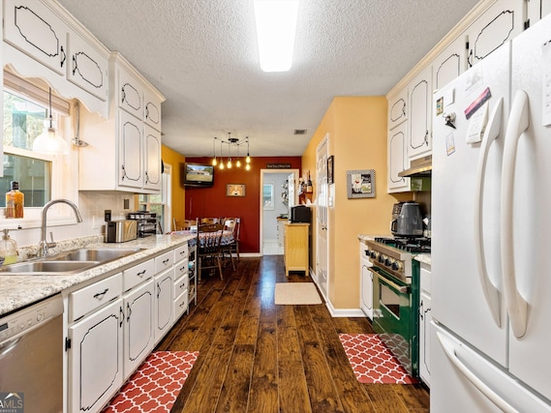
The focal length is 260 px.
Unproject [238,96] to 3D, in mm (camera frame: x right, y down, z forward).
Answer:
(-406, -1212, 2885)

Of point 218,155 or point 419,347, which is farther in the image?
point 218,155

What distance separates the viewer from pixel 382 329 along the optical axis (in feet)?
7.38

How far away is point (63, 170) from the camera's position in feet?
6.92

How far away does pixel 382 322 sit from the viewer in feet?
7.35

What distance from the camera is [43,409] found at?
3.48ft

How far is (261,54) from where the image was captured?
2018 mm

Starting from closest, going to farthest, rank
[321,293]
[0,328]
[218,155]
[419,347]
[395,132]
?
[0,328], [419,347], [395,132], [321,293], [218,155]

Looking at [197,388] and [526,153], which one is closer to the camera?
[526,153]

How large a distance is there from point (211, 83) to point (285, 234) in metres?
2.90

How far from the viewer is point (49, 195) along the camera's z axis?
79.5 inches

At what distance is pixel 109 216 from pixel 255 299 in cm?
193

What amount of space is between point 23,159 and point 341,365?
2.75m

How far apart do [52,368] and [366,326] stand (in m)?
2.44

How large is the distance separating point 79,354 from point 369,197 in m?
2.67

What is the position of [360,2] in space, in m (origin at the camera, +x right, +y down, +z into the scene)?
(0.51, -1.22, 1.58)

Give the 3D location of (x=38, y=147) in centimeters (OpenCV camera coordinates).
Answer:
(-164, -41, 180)

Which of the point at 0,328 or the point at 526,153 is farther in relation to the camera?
the point at 0,328

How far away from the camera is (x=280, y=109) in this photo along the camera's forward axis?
3.29m

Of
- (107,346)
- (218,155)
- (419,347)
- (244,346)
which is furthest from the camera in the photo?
(218,155)

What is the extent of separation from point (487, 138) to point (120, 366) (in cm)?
212

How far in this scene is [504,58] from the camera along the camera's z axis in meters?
0.80

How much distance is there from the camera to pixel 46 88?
192 cm
